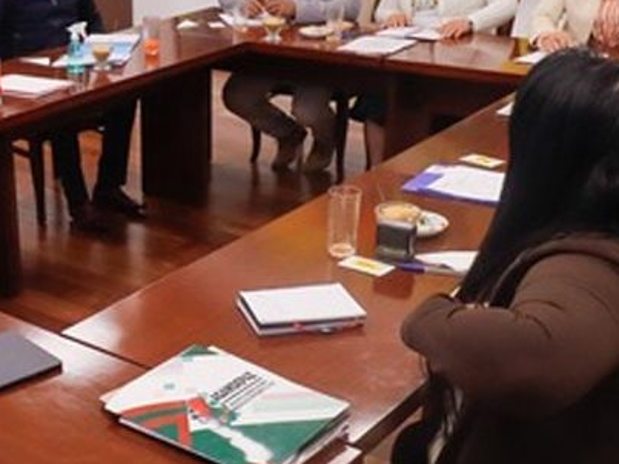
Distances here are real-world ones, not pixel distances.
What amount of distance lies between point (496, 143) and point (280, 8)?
5.76 feet

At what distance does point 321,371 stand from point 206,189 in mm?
2785

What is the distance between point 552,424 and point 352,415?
28 cm

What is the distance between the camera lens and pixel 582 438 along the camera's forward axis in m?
1.32

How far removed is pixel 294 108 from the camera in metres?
4.72

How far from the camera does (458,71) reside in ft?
11.8

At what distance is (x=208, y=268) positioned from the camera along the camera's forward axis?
6.50 feet

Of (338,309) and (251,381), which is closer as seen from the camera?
(251,381)

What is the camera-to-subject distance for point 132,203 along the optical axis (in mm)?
4198

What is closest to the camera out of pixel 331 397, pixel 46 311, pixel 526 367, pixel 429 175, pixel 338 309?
pixel 526 367

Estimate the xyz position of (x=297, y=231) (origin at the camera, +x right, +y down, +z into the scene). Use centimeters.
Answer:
(-3, 0, 220)

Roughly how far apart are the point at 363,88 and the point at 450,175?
1.48 meters

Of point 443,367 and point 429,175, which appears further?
point 429,175

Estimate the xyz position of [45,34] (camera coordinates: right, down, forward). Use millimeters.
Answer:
(-1013, -764, 4084)

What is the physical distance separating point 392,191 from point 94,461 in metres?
1.30

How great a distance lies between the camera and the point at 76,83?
133 inches

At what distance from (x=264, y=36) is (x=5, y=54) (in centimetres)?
101

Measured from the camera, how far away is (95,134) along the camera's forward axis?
5135 millimetres

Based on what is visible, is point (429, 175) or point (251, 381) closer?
point (251, 381)

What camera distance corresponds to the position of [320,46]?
396 cm

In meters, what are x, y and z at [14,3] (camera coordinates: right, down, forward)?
(-1.11, -0.87, 4.00)

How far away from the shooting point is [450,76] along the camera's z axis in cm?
365

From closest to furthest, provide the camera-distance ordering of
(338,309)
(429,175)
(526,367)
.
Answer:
1. (526,367)
2. (338,309)
3. (429,175)
